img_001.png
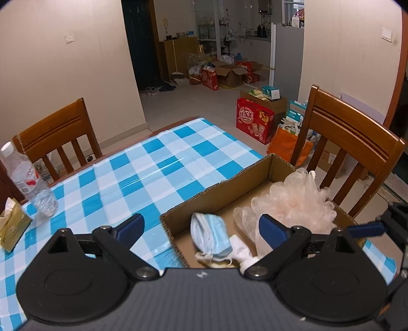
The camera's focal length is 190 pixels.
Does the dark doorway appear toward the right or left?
left
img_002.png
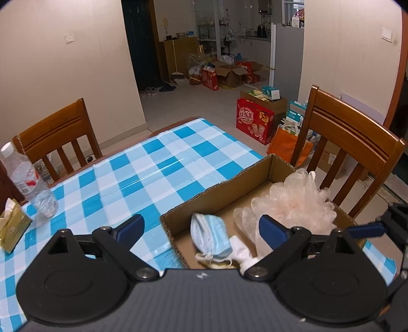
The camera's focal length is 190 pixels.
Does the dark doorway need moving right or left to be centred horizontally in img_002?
right
